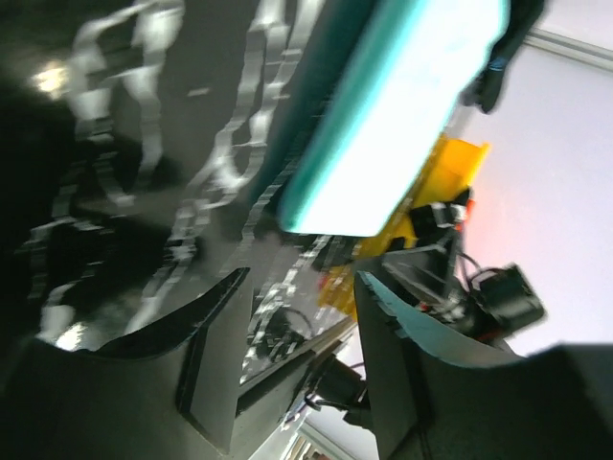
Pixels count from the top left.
Q: Give an estimate of the distance between the spot at pixel (279,214) and the spot at pixel (249,241). (in centimetres)
A: A straight line from the spot at pixel (279,214) to the spot at pixel (249,241) would be 2.0 cm long.
Q: Work out how far the spot at pixel (249,241) is from the camera's viewpoint. (in centimetres)
A: The spot at pixel (249,241) has a depth from the camera of 16.6 cm.
Q: Give the 3D distance separating the spot at pixel (263,79) and the spot at pixel (228,355). (in centimetres)
A: Measured point to point, the spot at pixel (263,79) and the spot at pixel (228,355) are 8.6 cm apart.
Q: Could you estimate how far the spot at pixel (279,214) is from the camera, in centimetres?
A: The spot at pixel (279,214) appears at a camera distance of 17.5 cm.
Q: Would you say the spot at pixel (332,182) sits under 14 cm away from the camera? (Y/N)
A: N.
Q: If I'm looking through this camera, how far away is the spot at pixel (228,355), in centimetres?
A: The depth at the spot at pixel (228,355) is 11.1 cm.
